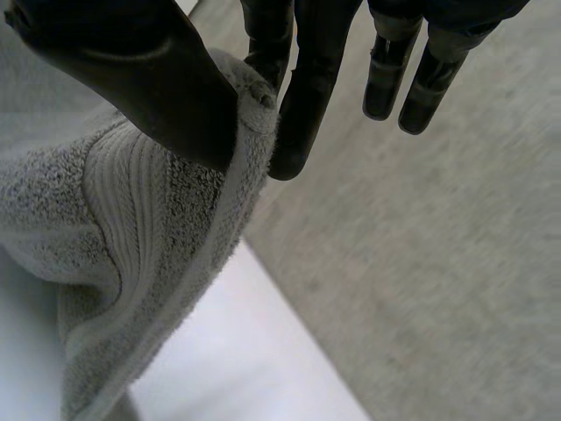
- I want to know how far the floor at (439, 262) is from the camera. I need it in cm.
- 62.0 cm
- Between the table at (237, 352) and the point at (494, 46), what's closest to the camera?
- The table at (237, 352)
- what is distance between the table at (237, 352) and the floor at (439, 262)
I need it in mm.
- 386 mm
